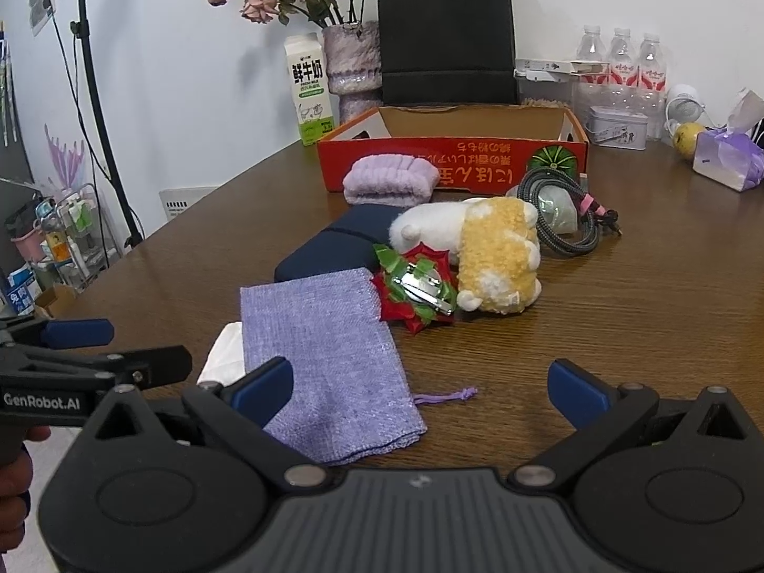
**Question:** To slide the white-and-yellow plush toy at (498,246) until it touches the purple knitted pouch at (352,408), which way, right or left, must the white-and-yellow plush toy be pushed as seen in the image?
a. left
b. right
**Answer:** a. left

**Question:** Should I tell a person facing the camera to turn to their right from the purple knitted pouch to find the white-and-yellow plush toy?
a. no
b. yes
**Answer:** a. no

